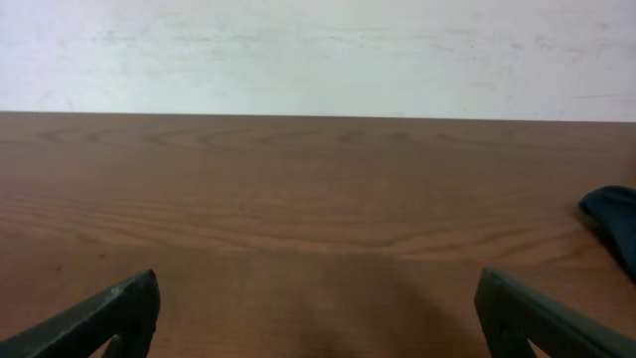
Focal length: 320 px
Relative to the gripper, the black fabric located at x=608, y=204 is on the right.
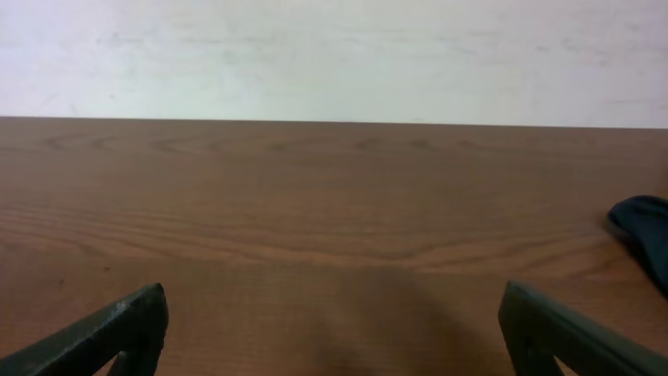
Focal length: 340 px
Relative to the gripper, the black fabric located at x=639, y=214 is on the right.
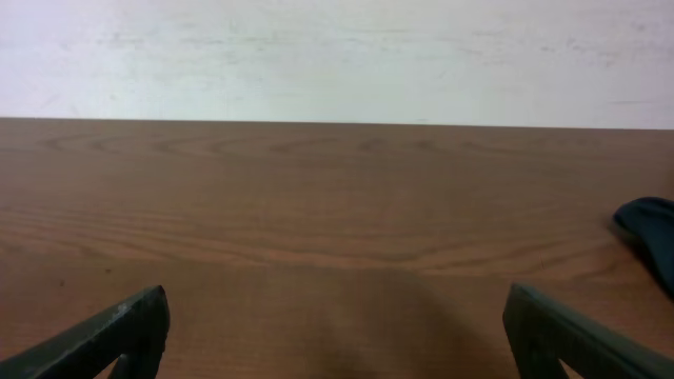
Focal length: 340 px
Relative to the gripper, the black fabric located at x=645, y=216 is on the right.
